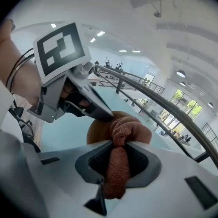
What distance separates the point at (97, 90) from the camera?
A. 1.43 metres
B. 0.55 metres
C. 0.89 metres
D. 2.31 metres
C
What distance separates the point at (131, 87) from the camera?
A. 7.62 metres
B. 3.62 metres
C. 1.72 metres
B
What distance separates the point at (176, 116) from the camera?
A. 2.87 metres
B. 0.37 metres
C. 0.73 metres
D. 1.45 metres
B
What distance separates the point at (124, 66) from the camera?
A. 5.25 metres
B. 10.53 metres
A
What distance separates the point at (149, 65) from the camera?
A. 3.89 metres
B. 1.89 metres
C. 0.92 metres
A
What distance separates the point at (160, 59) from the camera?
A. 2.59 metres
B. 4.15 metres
A
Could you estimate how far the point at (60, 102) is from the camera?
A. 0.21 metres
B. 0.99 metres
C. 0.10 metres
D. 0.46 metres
C
